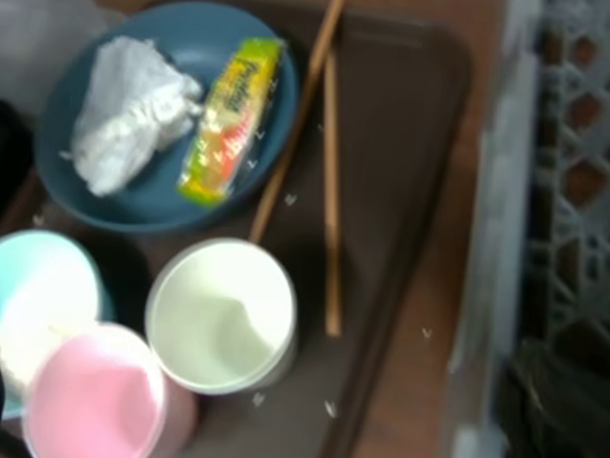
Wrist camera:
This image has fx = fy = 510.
How far is it from the blue plate at pixel 196,30 over to the brown serving tray at pixel 272,444?

313 mm

open gripper how much for the bowl at pixel 224,327?

76 mm

Who's farther from the camera here, the blue plate at pixel 196,30 or the brown serving tray at pixel 272,444?

the blue plate

